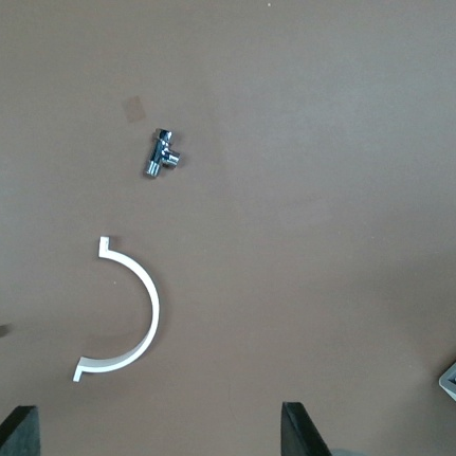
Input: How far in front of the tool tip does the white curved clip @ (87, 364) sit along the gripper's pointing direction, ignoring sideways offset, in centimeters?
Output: 37 cm
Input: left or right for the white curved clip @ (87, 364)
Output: Left
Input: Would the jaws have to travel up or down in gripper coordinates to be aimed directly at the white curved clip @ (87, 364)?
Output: Down
